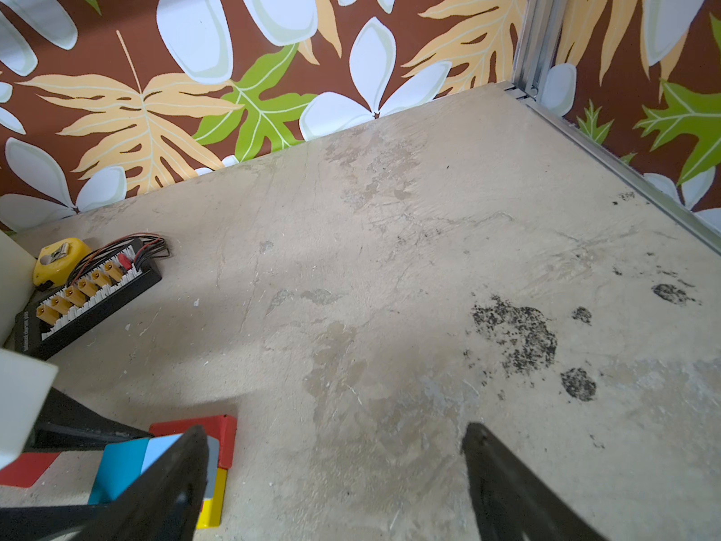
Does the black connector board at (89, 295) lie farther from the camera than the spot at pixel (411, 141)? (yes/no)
No

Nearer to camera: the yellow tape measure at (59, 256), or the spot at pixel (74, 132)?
The yellow tape measure at (59, 256)

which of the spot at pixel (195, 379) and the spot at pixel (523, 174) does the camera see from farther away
The spot at pixel (523, 174)

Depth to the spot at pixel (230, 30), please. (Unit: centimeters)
35.2 centimeters

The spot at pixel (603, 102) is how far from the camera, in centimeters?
39.0 centimeters

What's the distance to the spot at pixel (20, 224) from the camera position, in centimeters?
45.0 centimeters

